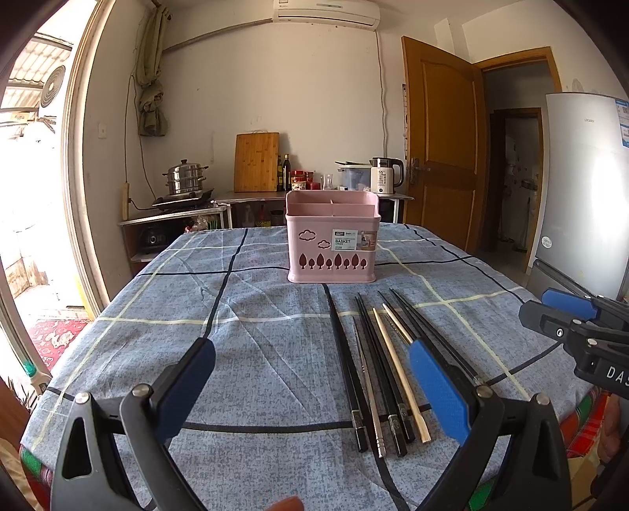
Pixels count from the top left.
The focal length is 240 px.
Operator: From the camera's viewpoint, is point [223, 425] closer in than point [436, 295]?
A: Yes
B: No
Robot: A
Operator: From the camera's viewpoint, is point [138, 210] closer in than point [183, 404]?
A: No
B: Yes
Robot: A
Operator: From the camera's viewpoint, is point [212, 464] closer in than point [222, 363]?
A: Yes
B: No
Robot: A
